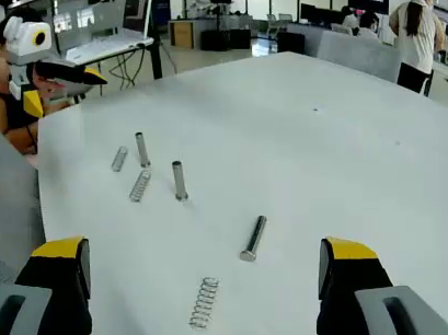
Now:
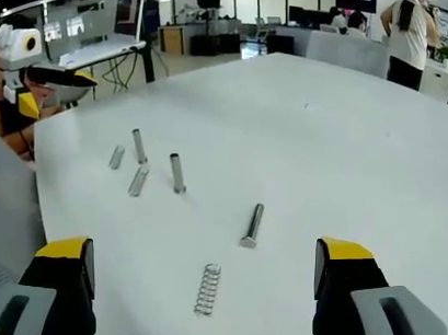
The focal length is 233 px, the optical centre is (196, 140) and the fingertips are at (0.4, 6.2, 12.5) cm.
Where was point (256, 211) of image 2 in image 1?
[259, 223]
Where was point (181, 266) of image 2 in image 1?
[179, 277]
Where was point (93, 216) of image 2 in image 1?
[94, 219]
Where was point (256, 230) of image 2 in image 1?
[257, 244]
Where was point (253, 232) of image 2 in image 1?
[253, 246]
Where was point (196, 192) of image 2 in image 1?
[199, 198]
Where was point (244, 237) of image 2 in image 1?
[244, 250]
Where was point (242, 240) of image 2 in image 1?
[242, 253]
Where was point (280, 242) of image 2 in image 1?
[281, 255]
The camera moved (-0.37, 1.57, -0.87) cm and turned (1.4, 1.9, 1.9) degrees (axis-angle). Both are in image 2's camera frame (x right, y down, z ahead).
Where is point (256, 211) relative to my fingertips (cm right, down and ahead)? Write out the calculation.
Match in image 1: (259, 223)
Lens distortion: too large to triangulate
Depth ≈ 25.9 cm
Right of the camera ≈ 7.1 cm
Down from the camera ≈ 8.3 cm
Offset = (right, down, depth) - fingertips = (7.1, 8.3, 25.9) - (0.4, 6.2, 12.5) = (6.7, 2.1, 13.4) cm
Between the fingers? no
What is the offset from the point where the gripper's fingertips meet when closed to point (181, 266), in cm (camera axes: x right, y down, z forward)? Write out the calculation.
Match in image 1: (179, 277)
Lens distortion: too large to triangulate
Depth ≈ 21.1 cm
Right of the camera ≈ -1.6 cm
Down from the camera ≈ 12.8 cm
Offset = (right, down, depth) - fingertips = (-1.6, 12.8, 21.1) - (0.4, 6.2, 12.5) = (-2.0, 6.6, 8.6) cm
Between the fingers? no
